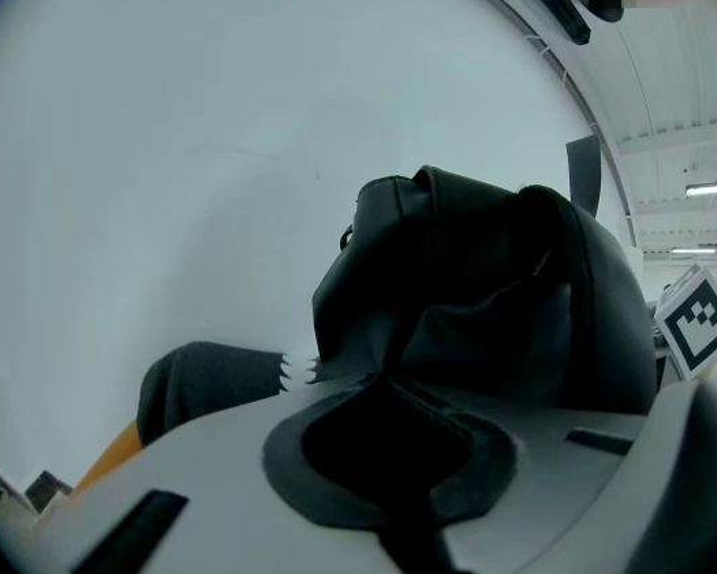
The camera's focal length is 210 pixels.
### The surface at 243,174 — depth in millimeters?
249

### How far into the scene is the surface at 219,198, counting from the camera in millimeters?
242

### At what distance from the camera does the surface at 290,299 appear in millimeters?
282

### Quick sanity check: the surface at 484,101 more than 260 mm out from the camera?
Yep.

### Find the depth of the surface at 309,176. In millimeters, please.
280

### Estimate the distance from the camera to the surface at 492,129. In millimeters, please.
408

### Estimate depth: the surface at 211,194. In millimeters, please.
237

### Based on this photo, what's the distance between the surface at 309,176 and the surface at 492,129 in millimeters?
530

